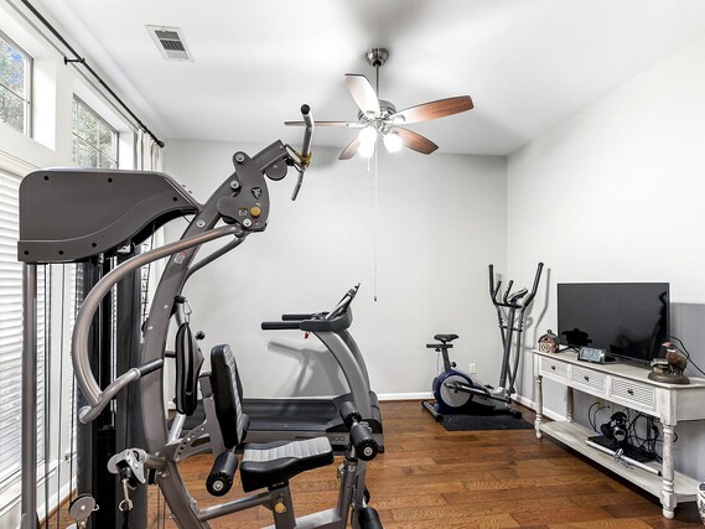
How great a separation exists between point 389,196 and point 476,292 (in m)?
1.48

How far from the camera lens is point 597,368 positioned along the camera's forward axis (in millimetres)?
2637

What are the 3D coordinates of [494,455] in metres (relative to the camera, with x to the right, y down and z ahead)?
(1.08, 1.45, 2.94)

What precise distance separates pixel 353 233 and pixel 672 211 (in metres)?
2.65

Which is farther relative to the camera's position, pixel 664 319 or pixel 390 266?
pixel 390 266

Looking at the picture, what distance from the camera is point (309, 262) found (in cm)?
411

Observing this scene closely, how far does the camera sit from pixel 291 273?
407cm

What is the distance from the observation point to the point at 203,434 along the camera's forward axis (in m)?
2.16

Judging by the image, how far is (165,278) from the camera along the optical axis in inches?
54.0

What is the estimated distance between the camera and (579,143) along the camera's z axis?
3.39 meters

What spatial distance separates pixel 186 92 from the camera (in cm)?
296

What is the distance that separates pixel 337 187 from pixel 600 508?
3382 millimetres

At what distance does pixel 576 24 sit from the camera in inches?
88.0

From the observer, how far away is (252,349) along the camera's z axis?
396 cm

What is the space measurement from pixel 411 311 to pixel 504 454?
1.69m

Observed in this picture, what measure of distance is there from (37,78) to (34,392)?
190 centimetres

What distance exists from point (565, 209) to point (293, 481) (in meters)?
3.22

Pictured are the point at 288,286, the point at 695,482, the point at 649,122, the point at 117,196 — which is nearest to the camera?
the point at 117,196

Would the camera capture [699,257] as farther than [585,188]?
No

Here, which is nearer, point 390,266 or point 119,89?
point 119,89

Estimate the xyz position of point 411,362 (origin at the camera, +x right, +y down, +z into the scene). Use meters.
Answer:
(0.65, 1.08, 4.25)

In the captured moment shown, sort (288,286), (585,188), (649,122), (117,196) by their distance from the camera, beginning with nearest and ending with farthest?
(117,196) < (649,122) < (585,188) < (288,286)

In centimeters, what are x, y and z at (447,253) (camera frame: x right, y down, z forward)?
(108, -13, 438)
